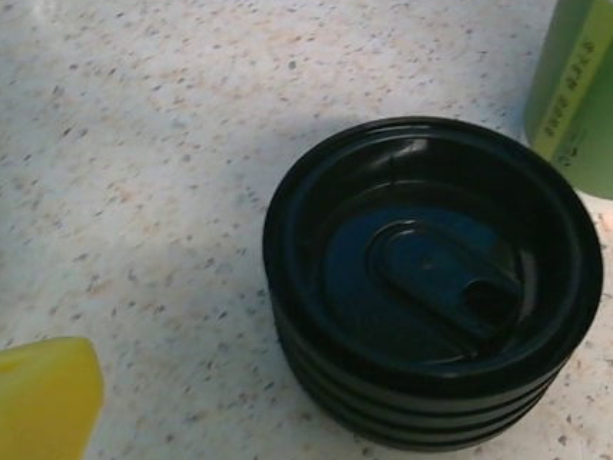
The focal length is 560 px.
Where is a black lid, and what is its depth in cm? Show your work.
Pixel: (433, 252)
Edge pixels: (265, 257), (599, 257)
Size in pixels = 599 − 265 = 334 px
Physical size ≈ 8.8 cm
Distance from the camera = focal length × physical size ÷ size in pixels = 560 × 8.8 ÷ 334 = 14.8 cm
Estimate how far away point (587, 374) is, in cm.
18.5
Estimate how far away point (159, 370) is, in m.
0.17
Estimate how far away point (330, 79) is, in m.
0.26
